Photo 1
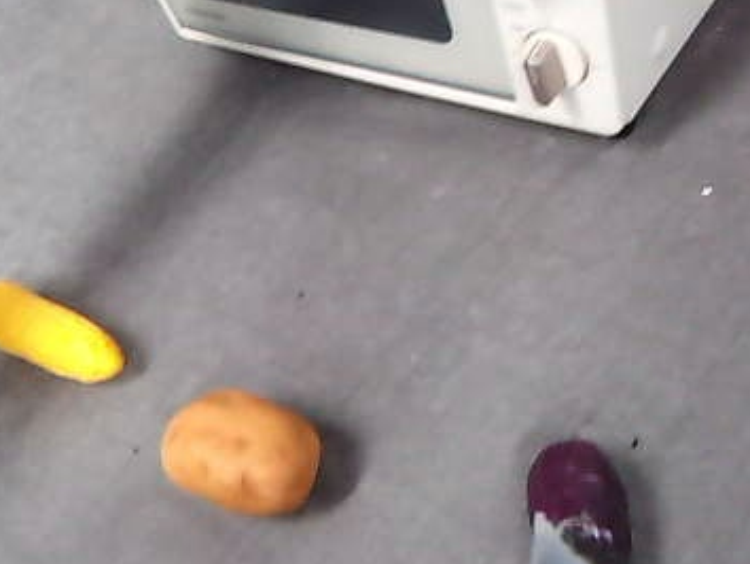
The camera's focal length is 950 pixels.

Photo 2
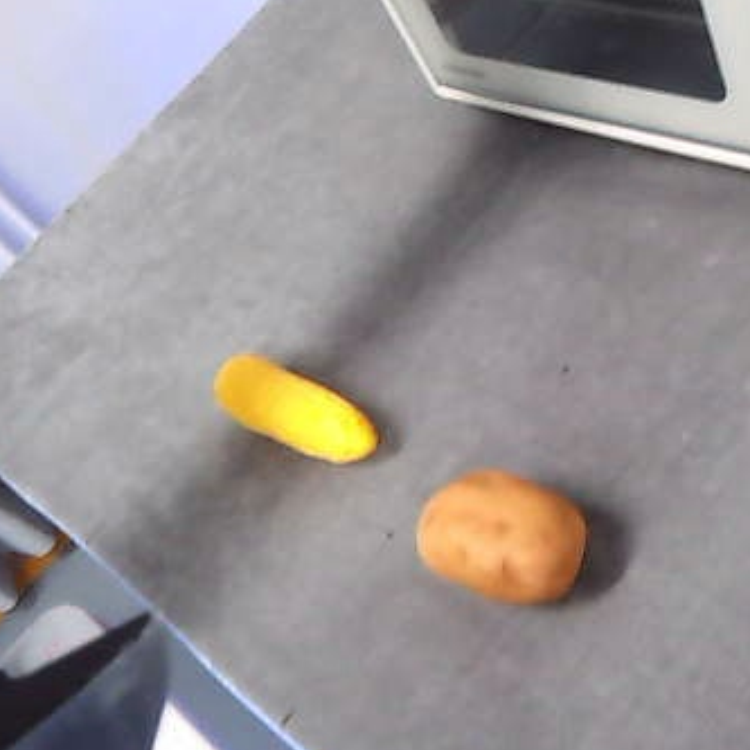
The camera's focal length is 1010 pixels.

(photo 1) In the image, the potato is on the left.
